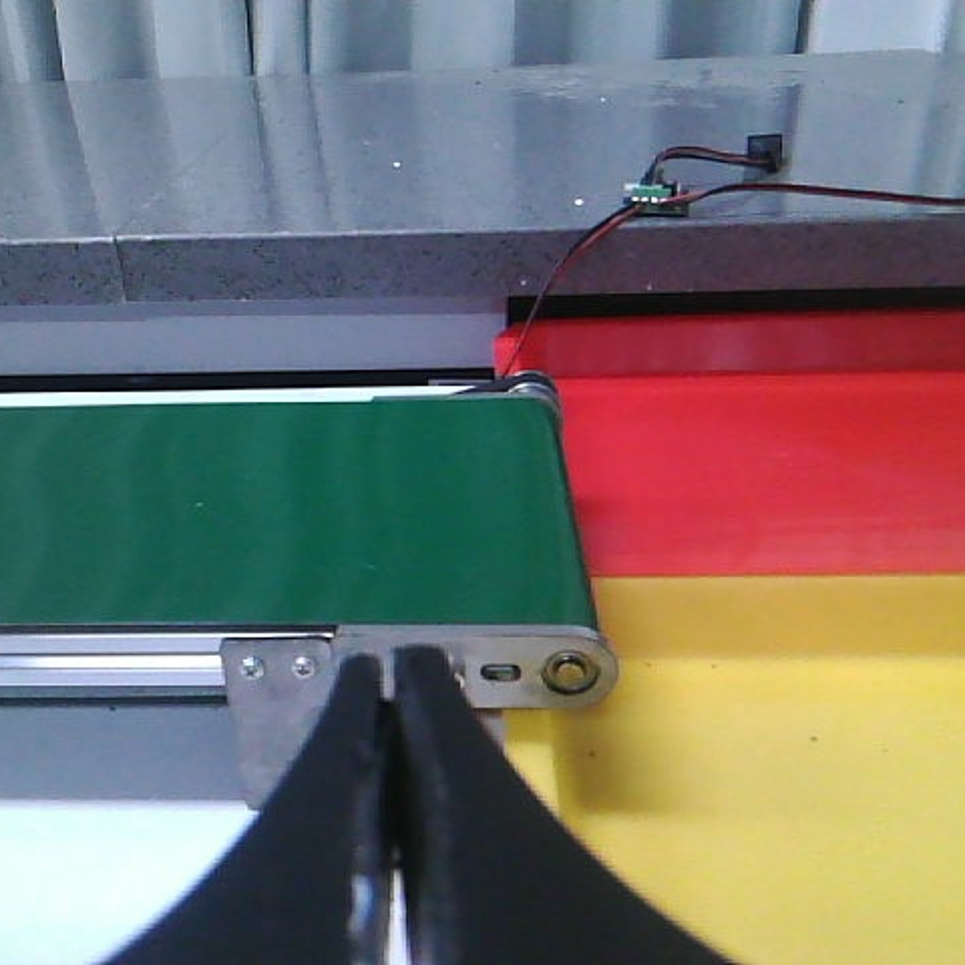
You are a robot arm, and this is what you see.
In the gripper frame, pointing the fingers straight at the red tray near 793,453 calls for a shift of 19.8 cm to the right and 10.0 cm down.
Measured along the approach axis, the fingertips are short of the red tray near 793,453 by 36.9 cm.
